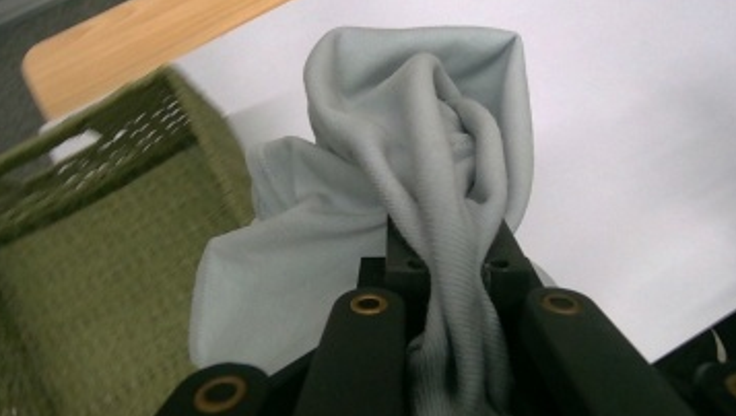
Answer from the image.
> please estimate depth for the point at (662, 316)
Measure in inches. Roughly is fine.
Approximately 16 in.
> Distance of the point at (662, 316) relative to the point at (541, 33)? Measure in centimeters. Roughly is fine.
About 31 cm apart.
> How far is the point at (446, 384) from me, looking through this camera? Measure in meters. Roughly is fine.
Maybe 0.08 m.
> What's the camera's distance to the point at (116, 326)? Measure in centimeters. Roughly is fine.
Depth: 43 cm.
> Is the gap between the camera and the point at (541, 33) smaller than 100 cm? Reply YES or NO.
YES
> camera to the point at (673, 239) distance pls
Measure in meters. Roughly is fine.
It's 0.43 m away.
